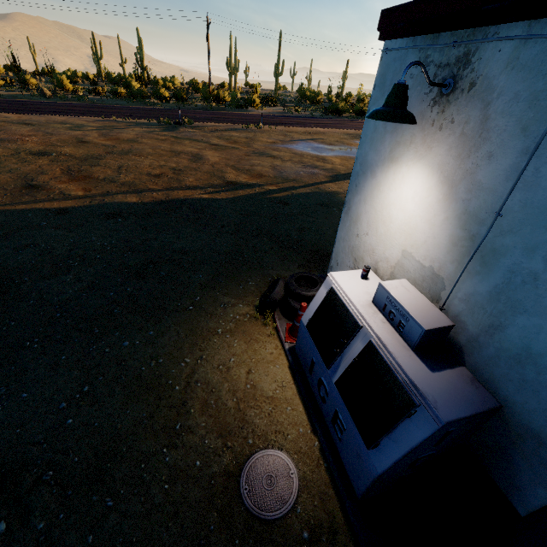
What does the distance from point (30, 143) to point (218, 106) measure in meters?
23.4

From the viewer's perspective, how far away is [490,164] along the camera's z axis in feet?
7.20

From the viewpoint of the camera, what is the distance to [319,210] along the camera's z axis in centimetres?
984

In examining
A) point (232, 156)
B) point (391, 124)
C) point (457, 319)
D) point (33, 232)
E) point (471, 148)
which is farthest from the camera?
point (232, 156)

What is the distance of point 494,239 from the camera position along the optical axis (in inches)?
87.1

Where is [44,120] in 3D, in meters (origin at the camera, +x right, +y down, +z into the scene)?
(-15.63, -10.49, 18.70)

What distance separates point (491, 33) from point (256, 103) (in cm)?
3715

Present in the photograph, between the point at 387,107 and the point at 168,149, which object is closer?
the point at 387,107

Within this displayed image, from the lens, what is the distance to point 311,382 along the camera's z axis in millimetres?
3812

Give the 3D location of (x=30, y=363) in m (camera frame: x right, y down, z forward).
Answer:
(-3.70, 1.37, 4.16)

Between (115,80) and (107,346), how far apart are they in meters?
60.7

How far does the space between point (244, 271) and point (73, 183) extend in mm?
8655

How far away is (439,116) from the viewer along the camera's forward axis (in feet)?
8.49

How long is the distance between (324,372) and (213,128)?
22416mm

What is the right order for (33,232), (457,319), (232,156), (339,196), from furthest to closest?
(232,156)
(339,196)
(33,232)
(457,319)

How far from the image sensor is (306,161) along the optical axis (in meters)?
15.6

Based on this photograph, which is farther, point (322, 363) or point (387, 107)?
point (322, 363)

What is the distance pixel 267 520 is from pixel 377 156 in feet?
14.0

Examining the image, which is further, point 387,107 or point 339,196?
point 339,196

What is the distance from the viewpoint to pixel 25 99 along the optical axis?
26.3 metres

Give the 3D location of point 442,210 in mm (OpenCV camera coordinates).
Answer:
(1633, -608, 2646)

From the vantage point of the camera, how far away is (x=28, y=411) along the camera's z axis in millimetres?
3555

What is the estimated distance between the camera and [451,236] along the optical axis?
2.57m
